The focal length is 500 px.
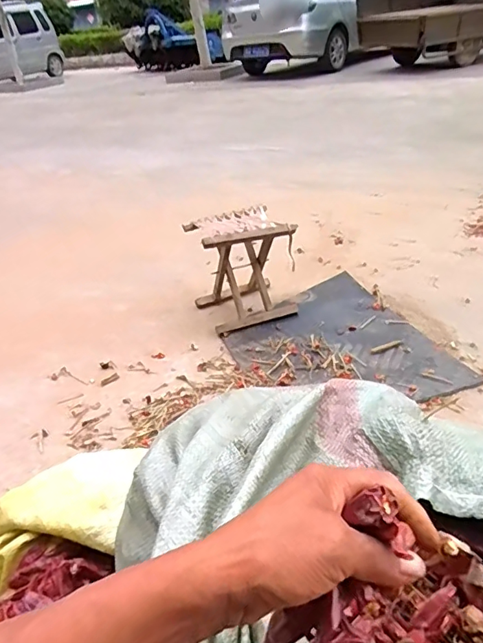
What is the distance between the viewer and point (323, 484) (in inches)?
11.48

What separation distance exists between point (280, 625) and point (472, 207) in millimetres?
2274

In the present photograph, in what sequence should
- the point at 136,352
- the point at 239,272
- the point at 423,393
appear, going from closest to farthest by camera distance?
the point at 423,393
the point at 136,352
the point at 239,272

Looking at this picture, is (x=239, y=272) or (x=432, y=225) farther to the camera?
(x=432, y=225)

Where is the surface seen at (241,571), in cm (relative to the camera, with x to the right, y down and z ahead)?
(0.0, 13.0, 26.0)

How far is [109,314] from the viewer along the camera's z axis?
174.2 centimetres

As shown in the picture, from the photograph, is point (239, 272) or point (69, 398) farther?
point (239, 272)

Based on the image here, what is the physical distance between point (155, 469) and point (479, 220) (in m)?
1.976

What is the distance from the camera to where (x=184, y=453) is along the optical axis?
54.6 cm

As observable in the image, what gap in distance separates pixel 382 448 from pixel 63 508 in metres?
0.584

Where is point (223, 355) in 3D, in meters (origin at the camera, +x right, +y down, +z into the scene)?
(-0.055, 0.102, 1.500)

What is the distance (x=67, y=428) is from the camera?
1283mm

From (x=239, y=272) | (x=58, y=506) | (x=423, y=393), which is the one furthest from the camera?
(x=239, y=272)

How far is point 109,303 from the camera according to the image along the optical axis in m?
1.805

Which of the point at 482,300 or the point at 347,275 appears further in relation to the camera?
the point at 347,275

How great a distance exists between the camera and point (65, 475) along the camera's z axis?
932 millimetres

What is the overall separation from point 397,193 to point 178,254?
3.911 ft

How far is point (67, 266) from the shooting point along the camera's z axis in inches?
86.00

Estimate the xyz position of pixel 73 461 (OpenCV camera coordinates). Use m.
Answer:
(-0.329, 0.275, 0.984)

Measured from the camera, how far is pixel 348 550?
10.38 inches

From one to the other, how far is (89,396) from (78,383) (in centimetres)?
8.0

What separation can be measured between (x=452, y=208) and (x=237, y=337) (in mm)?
1295

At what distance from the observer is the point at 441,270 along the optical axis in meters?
1.795
